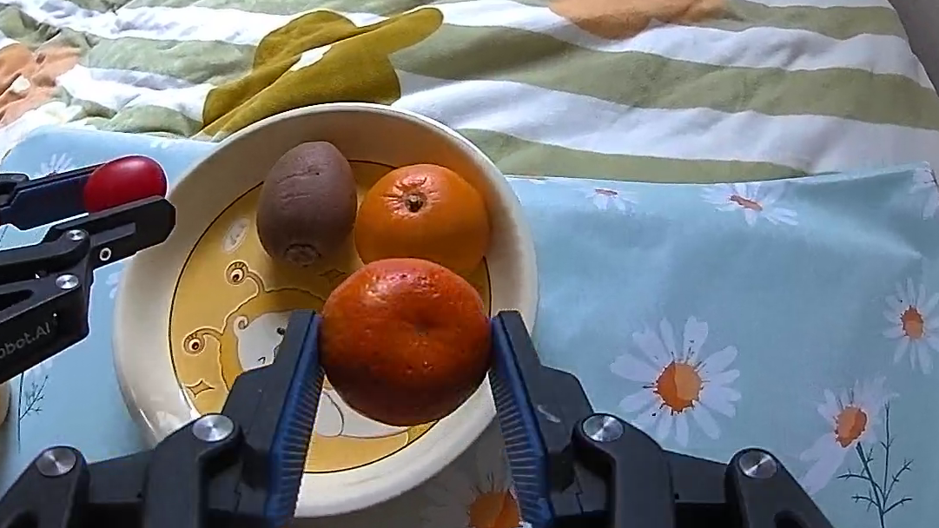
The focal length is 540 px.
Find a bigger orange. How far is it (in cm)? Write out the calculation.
Position in the image: (422, 208)
Edges: (359, 208), (489, 224)
Span in pixels = √((489 − 359)² + (224 − 208)²) = 131 px
True span ≈ 5.5 cm
Depth = focal length × true span / span in pixels = 540 × 5.5 / 131 = 22.7 cm
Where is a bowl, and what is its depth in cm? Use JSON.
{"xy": [205, 303], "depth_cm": 25.7}
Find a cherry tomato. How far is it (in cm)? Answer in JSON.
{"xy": [132, 177], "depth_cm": 18.9}
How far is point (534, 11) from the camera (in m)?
0.58
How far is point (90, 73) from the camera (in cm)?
75.3
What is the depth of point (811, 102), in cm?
44.7
